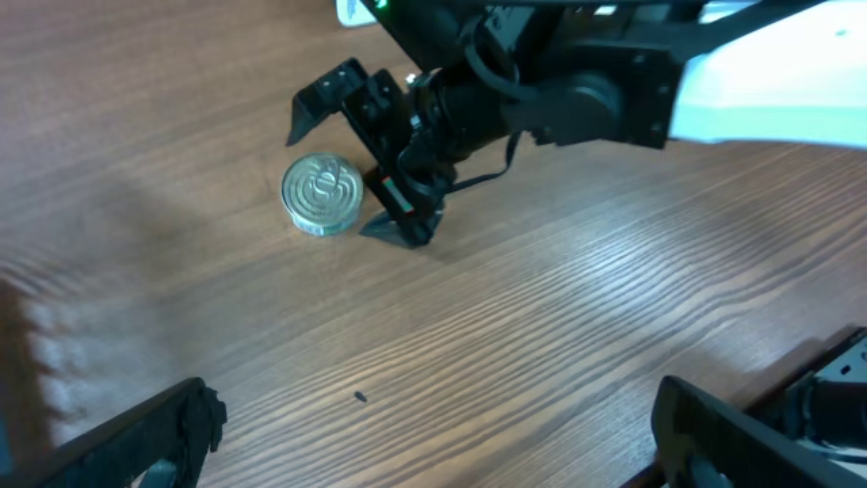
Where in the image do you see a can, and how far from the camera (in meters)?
[323, 194], 0.41 m
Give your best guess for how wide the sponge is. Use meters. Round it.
I can't see the sponge here.
